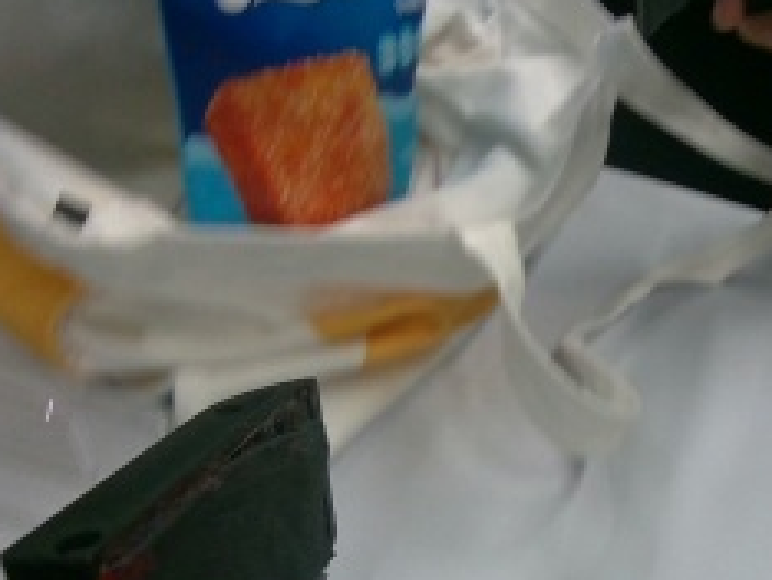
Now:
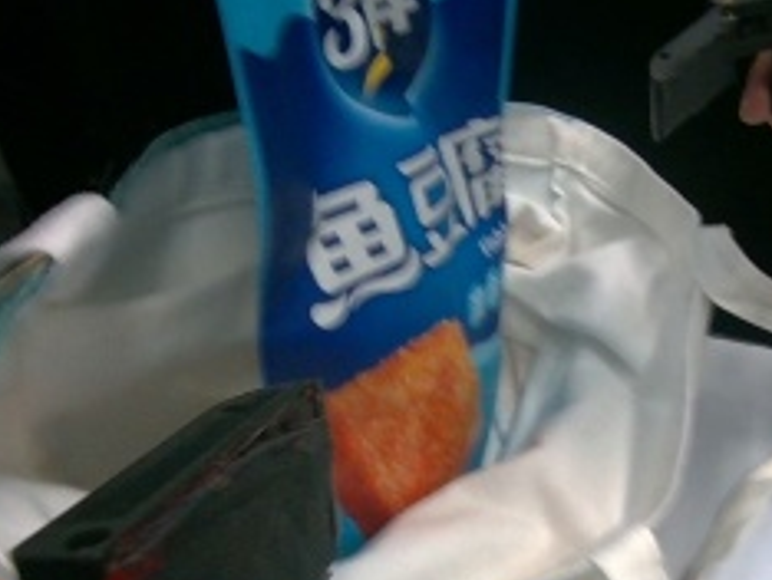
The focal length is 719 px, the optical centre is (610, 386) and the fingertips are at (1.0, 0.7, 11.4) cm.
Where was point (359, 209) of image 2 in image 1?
out of view
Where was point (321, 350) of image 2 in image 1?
[220, 29]
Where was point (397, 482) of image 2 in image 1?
[300, 199]
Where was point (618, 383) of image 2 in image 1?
[524, 173]
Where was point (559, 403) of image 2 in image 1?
[467, 181]
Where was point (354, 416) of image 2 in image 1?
[259, 117]
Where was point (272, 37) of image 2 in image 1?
out of view
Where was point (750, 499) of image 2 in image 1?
[639, 286]
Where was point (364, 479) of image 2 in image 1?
[267, 183]
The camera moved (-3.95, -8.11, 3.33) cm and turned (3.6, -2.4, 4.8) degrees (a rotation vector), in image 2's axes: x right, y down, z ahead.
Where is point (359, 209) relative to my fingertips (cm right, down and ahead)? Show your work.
Same point in image 1: out of view, so can't triangulate
Estimated depth ≈ 21.4 cm
Right of the camera = (x − centre x) × depth ÷ focal length = (359 − 610) × 21.4 ÷ 719 = -7.5 cm
Down from the camera = (y − centre y) × depth ÷ focal length = (209 − 386) × 21.4 ÷ 719 = -5.3 cm
Offset = (right, down, depth) − fingertips = (-7.5, -5.3, 21.4) − (1.0, 0.7, 11.4) = (-8.5, -6.0, 10.0) cm
Between the fingers? no
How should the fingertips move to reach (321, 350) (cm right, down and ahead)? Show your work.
Same point in image 1: (220, 29)
Lens distortion: small
Without the rotation = (220, 29) rotated by (-3.6, 2.4, -4.8) degrees = (243, 121)
Disparity in y = 121 − 350 = -229 px
Pixels from centre = 121 − 386 = -265 px
Depth = (focal length × move down − pixels from centre × move ahead) ÷ disparity = (719 × (-8.11) − (-265) × 3.33) ÷ (-229) = (-5831.09 − (-882.45)) ÷ (-229) = -4948.64 ÷ (-229) = 21.6 cm
Right of the camera = (x − centre x) × depth ÷ focal length = (321 − 610) × 21.6 ÷ 719 = -8.7 cm
Down from the camera = (y − centre y) × depth ÷ focal length = (350 − 386) × 21.6 ÷ 719 = -1.1 cm
Offset = (right, down, depth) − fingertips = (-8.7, -1.1, 21.6) − (1.0, 0.7, 11.4) = (-9.7, -1.8, 10.2) cm
Between the fingers? no
